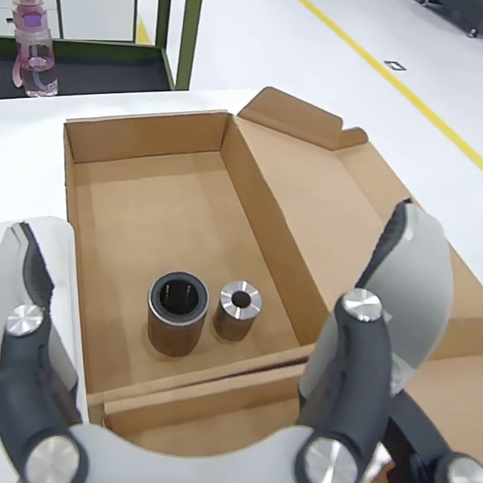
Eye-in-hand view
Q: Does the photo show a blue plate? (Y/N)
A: N
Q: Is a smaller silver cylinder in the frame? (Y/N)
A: Y
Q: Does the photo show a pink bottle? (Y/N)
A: Y
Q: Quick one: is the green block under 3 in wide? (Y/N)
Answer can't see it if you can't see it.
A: can't see it
